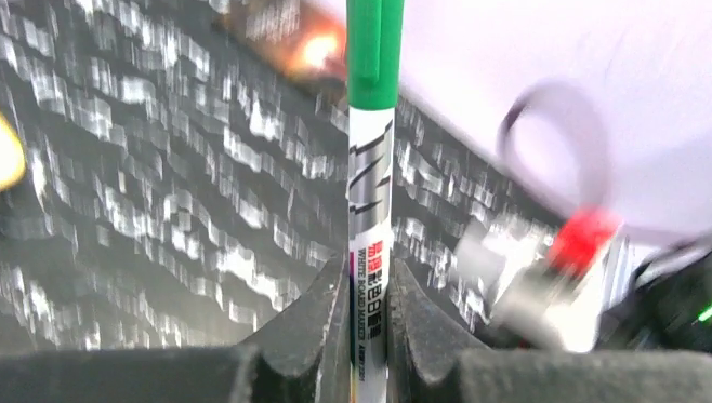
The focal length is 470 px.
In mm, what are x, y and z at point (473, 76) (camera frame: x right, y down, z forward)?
(173, -184, 682)

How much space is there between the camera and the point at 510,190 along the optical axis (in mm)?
681

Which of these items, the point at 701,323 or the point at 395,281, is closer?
the point at 395,281

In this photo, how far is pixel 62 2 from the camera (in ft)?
1.785

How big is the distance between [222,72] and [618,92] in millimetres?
506

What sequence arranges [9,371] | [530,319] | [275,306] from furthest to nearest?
[275,306] > [530,319] > [9,371]

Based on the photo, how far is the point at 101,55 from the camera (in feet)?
1.717

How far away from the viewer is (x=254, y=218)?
1.582 feet

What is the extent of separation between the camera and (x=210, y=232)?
45.3 centimetres

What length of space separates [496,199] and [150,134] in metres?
0.447

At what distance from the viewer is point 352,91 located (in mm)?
99

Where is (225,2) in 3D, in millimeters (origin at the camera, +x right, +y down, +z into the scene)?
(-180, -277, 662)

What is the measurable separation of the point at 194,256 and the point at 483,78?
0.471m

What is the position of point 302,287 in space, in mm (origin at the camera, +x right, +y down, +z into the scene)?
(-52, 85, 459)

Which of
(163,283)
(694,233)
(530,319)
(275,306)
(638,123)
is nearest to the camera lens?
(530,319)

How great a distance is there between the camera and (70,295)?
0.375 metres

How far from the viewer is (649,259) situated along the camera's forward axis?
27.42 inches

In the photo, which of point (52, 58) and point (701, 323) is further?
point (52, 58)

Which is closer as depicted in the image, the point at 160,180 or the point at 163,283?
the point at 163,283

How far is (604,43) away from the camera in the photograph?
0.572m

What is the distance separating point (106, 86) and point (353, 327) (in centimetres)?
48.8

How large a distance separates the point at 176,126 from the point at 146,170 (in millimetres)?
67

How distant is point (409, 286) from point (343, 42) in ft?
2.088
